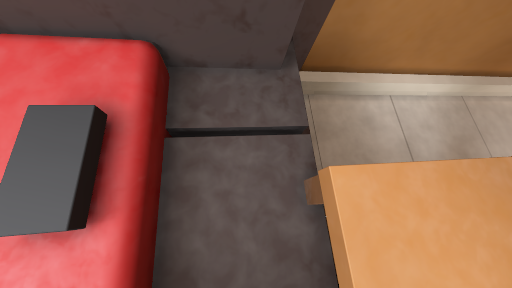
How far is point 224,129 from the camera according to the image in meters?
0.422

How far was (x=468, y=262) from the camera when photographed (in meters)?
0.264

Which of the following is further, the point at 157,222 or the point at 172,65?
the point at 172,65

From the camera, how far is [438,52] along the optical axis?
109.3cm

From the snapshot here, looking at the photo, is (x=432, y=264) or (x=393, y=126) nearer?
(x=432, y=264)

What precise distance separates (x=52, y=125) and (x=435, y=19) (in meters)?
1.401

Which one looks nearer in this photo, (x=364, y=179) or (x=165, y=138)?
(x=364, y=179)

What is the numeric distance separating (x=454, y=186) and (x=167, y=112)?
21.25 inches

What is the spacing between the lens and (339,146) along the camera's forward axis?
1.113 m

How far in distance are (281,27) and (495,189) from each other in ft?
1.526

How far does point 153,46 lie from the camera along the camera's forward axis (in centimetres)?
36.5

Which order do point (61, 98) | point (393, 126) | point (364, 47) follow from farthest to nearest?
point (393, 126)
point (364, 47)
point (61, 98)

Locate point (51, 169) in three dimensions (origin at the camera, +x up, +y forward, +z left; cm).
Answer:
(-3.1, 22.5, 24.6)

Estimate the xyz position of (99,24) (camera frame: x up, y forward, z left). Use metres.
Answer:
(0.214, 0.335, 0.281)

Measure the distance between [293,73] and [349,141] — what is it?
2.682ft

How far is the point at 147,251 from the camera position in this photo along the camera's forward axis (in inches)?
11.47

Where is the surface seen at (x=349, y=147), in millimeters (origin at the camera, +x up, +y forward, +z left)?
(-21, 1120, -560)

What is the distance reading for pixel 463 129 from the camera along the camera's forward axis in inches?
50.47

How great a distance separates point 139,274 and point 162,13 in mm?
416

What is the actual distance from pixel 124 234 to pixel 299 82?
461mm

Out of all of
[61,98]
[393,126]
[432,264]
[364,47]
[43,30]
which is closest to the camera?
[432,264]

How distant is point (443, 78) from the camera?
48.55 inches

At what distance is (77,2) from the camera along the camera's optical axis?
0.980 feet
